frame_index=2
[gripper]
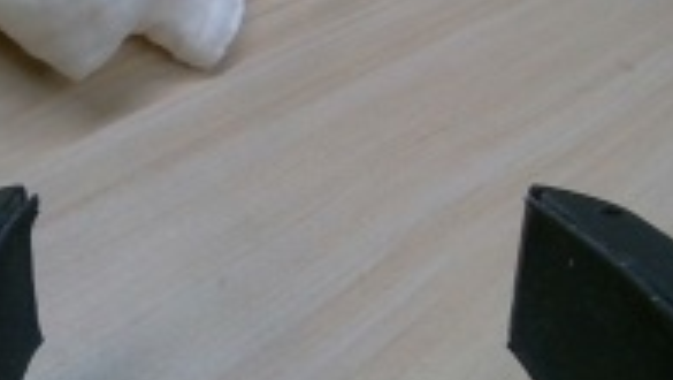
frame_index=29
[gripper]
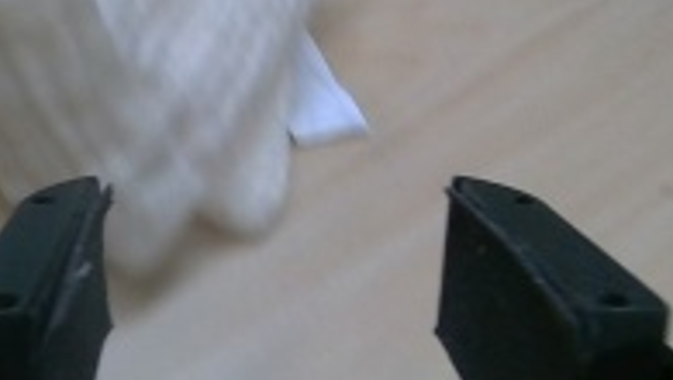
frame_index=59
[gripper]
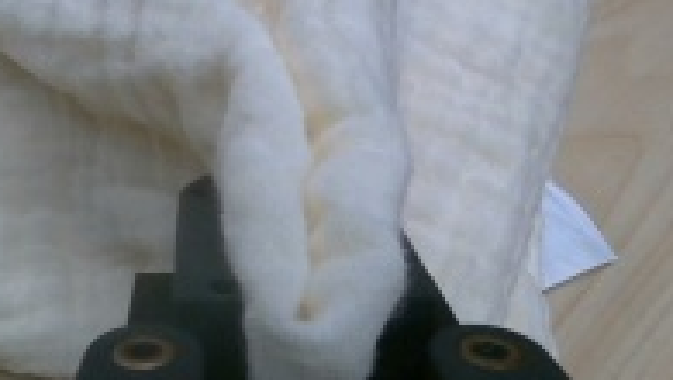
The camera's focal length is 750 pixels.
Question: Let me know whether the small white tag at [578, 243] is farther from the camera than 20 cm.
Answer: no

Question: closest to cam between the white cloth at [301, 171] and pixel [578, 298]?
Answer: white cloth at [301, 171]

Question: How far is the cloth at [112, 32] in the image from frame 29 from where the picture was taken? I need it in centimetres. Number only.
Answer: 15.7

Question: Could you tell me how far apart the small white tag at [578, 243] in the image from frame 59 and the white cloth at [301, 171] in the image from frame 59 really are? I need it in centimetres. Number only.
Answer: 10.4

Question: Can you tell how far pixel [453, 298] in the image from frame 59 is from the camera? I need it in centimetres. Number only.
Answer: 10.5

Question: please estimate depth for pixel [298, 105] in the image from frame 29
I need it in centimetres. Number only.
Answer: 23.8

